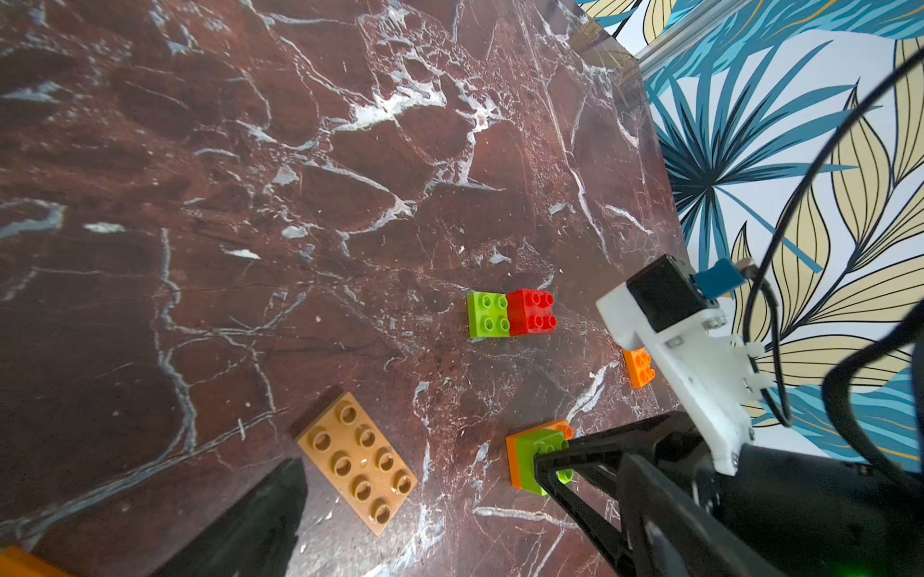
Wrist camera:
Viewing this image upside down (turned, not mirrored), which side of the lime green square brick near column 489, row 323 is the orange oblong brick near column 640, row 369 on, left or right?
left
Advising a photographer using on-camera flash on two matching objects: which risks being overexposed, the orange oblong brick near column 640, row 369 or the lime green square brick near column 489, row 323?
the lime green square brick
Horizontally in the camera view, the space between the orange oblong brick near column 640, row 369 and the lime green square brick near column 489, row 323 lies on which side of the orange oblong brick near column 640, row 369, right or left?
left
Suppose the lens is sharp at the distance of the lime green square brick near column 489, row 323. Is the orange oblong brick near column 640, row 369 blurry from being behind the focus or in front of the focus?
behind the focus
